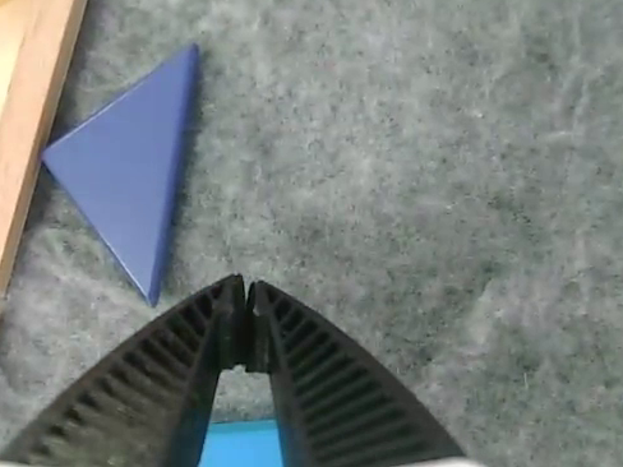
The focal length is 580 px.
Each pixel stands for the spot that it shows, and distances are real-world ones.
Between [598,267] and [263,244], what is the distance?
0.094 meters

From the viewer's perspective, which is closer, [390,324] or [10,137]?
[10,137]

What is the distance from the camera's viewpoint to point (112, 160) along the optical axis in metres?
0.144

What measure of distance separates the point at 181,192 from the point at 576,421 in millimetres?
127

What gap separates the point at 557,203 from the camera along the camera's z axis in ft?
0.552

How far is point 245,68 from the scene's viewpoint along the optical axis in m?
0.154

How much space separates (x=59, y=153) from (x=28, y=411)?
0.226ft

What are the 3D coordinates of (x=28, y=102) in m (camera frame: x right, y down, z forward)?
(-0.070, -0.032, 0.138)

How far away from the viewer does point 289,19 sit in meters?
0.155

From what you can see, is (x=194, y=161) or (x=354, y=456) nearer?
(x=354, y=456)

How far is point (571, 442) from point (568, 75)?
102 millimetres

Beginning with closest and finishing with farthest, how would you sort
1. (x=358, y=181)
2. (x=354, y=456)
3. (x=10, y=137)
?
1. (x=354, y=456)
2. (x=10, y=137)
3. (x=358, y=181)

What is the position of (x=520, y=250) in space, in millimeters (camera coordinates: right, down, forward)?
(58, 5, 167)

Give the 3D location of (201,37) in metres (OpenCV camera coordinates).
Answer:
(-0.030, -0.053, 0.151)

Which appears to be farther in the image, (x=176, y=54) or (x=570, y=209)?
(x=570, y=209)

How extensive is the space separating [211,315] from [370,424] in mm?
41

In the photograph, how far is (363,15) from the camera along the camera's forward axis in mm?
158

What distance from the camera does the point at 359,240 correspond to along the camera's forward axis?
0.162m

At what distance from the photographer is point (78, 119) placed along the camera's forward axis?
5.86 inches

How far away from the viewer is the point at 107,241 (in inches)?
5.73

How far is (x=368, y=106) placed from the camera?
0.524 ft

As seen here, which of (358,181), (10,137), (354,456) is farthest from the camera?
(358,181)

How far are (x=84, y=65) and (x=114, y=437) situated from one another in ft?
0.338
